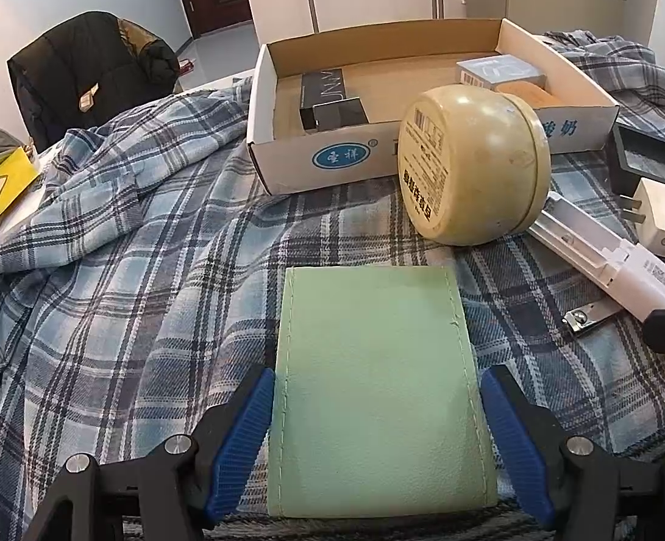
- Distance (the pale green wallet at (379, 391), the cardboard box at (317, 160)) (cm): 13.1
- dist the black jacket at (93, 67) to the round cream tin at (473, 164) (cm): 144.6
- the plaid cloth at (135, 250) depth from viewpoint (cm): 21.6
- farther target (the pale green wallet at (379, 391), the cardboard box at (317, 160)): cardboard box
